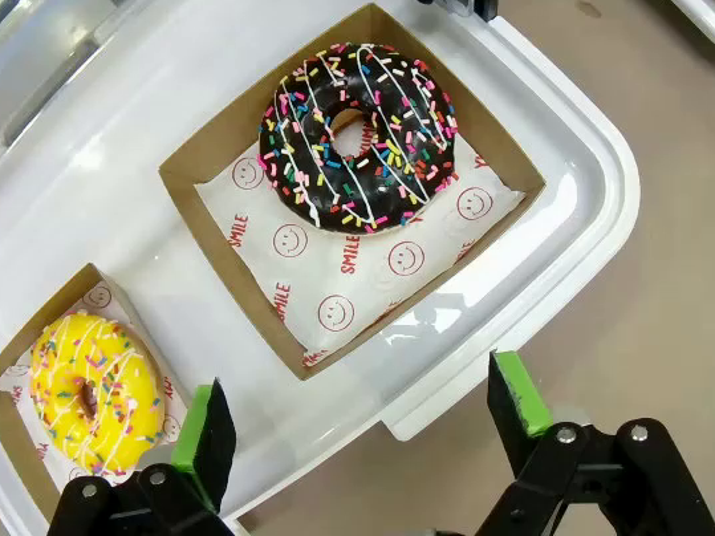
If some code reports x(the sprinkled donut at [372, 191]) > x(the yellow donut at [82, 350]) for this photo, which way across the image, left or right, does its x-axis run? right
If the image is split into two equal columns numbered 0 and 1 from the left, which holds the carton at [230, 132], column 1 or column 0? column 0
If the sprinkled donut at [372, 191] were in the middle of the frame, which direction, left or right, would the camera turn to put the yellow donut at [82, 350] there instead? left
